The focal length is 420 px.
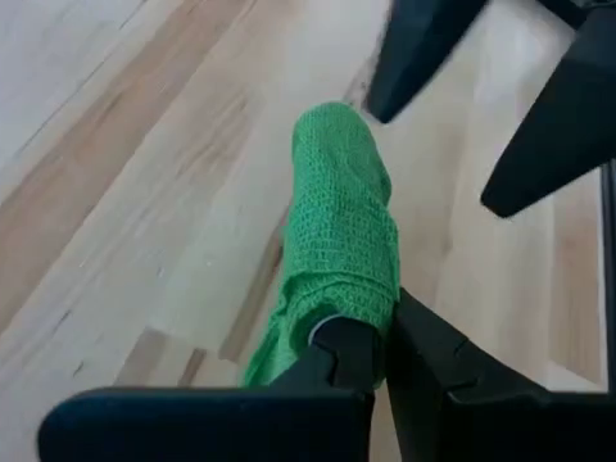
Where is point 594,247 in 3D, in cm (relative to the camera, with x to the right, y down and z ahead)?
(22.7, 1.3, 31.4)

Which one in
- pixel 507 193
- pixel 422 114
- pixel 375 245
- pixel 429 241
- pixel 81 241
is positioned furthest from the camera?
pixel 422 114

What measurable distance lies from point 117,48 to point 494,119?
27.4 cm

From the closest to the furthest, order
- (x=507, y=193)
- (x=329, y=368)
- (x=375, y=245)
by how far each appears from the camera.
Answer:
1. (x=329, y=368)
2. (x=375, y=245)
3. (x=507, y=193)

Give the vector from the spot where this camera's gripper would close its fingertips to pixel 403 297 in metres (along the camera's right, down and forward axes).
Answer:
(0.006, -0.004, -0.012)

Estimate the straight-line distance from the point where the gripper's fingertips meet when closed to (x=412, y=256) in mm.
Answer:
153

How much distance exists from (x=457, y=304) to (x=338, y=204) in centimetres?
17.2

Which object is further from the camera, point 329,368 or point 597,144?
point 597,144

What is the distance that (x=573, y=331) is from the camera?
0.273 meters

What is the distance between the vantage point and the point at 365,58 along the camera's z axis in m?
0.308

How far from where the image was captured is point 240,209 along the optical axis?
9.06 inches

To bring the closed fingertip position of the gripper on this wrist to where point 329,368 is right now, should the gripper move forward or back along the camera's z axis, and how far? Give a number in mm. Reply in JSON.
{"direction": "back", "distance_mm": 46}

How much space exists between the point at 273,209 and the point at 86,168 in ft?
0.311

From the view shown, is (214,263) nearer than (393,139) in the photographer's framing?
Yes

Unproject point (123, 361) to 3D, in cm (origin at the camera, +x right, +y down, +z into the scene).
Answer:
(-8.0, 5.7, 18.4)

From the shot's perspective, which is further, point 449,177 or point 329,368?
point 449,177

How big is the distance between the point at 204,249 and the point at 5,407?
10.0cm

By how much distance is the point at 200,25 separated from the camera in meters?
0.262

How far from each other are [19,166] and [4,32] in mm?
74

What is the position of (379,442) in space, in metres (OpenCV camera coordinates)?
(0.037, 0.110, 0.213)

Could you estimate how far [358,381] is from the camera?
60mm

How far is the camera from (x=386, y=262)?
10.5 cm

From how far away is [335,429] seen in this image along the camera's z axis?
1.35 inches

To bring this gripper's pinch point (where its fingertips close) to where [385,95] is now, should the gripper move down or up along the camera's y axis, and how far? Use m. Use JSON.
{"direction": "up", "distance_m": 0.056}

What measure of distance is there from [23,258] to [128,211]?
47 millimetres

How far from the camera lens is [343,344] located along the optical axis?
0.072 meters

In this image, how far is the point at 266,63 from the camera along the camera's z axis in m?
0.269
